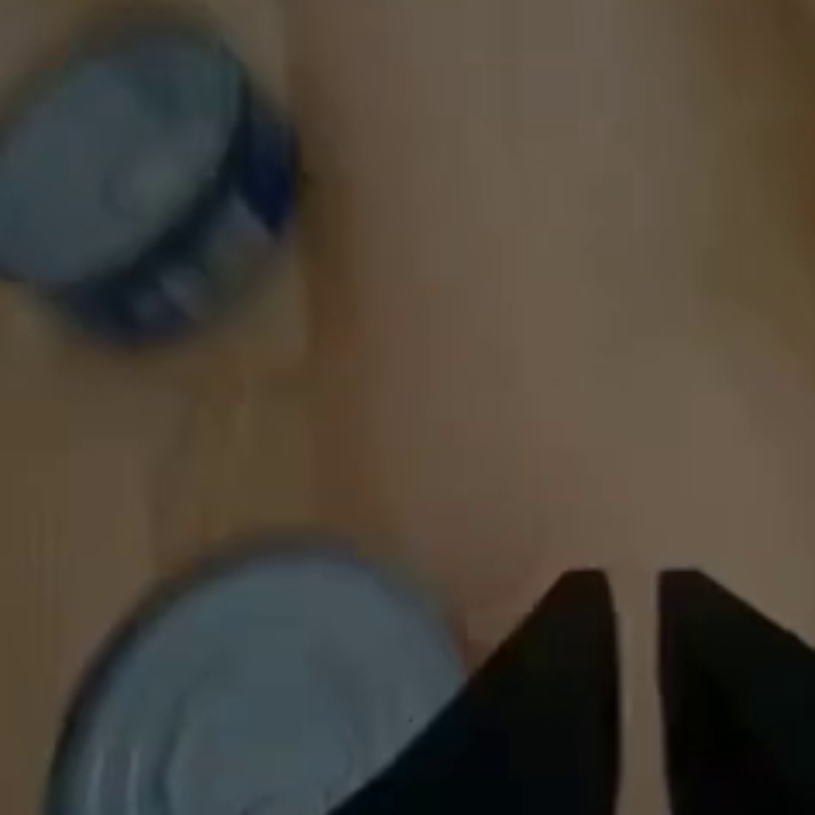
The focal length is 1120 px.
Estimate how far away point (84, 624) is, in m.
0.244
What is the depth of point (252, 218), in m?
0.280
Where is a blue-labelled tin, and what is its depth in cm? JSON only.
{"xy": [128, 180], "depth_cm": 27.5}
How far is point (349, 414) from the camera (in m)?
0.247
